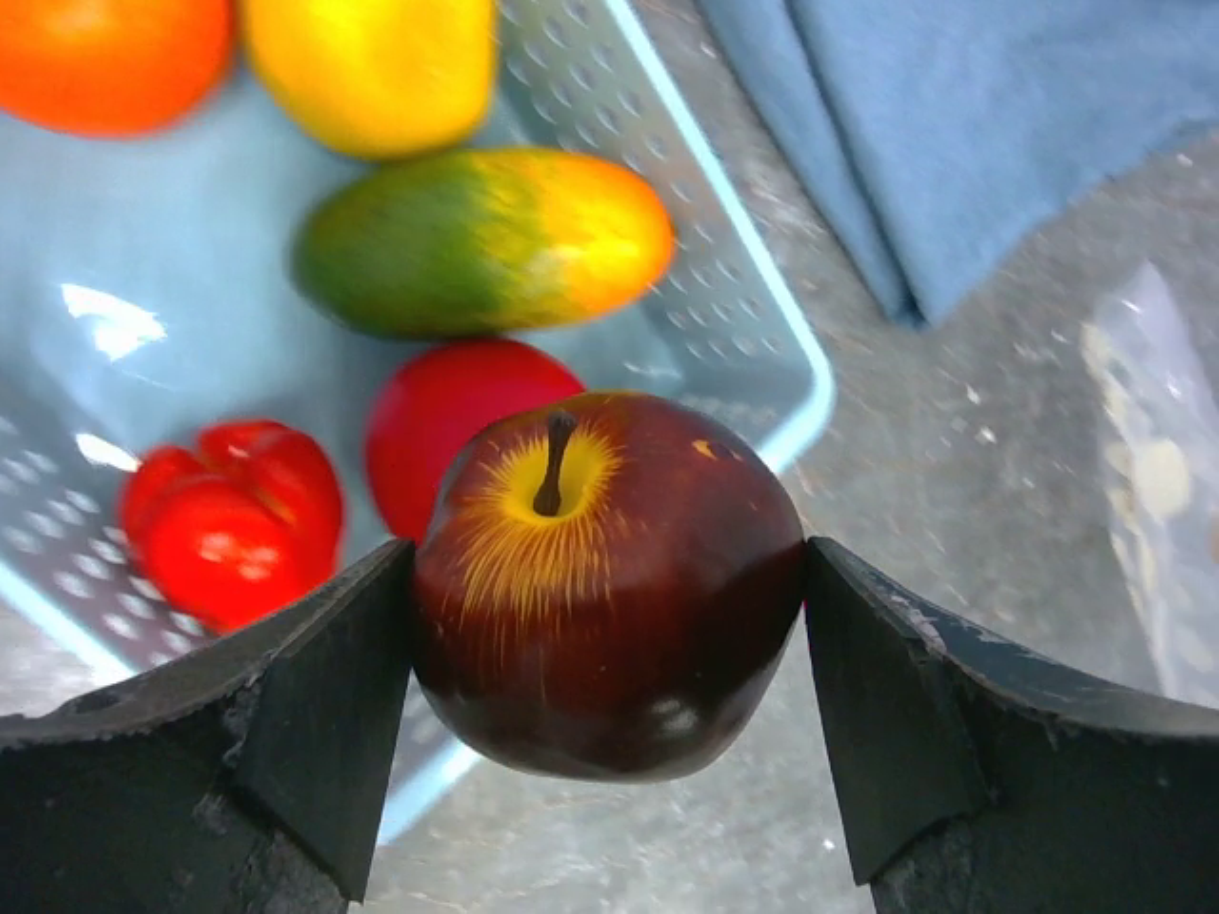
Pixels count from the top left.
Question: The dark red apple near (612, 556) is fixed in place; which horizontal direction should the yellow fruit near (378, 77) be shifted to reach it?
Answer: right

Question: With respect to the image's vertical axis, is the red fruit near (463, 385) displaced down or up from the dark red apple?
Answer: up

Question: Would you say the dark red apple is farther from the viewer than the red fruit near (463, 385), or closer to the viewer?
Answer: closer

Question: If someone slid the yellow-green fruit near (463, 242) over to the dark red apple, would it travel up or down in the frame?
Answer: down

